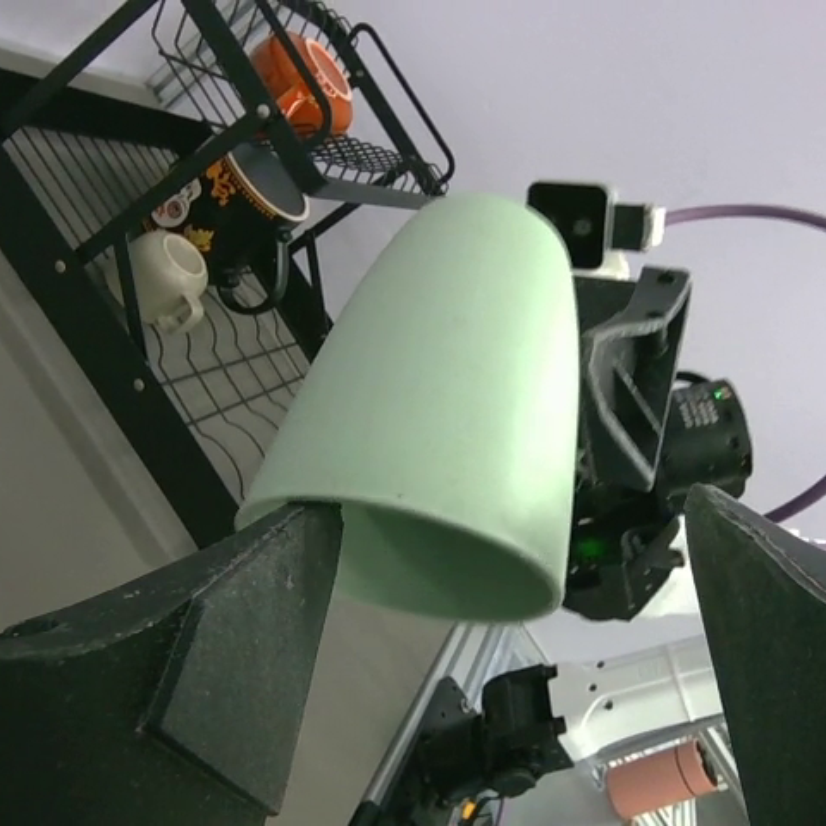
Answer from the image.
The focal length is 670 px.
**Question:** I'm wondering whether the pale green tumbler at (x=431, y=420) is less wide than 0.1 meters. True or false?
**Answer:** true

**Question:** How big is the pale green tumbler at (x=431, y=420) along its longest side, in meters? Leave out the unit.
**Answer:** 0.116

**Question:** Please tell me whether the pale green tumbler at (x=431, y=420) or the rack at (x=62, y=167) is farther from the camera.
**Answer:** rack

